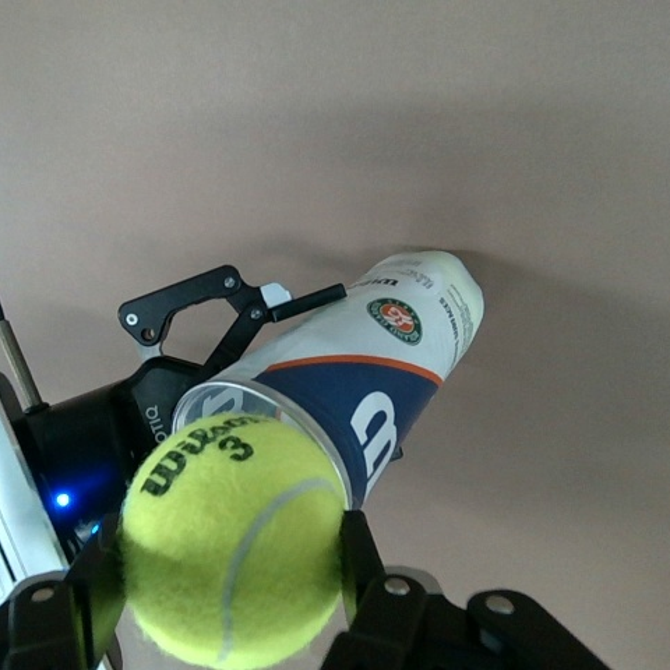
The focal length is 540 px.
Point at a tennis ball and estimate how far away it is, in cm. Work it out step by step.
Location: (233, 508)
Edges: (120, 535), (337, 548)
Span in the image = √((337 − 120)² + (548 − 535)²) = 217 px
Real span ≈ 5.5 cm
Depth = focal length × real span / span in the image = 540 × 5.5 / 217 = 13.7 cm
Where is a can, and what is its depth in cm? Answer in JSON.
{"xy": [355, 373], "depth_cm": 20.6}
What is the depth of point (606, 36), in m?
0.260
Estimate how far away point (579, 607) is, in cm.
37.5
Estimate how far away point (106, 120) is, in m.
0.454
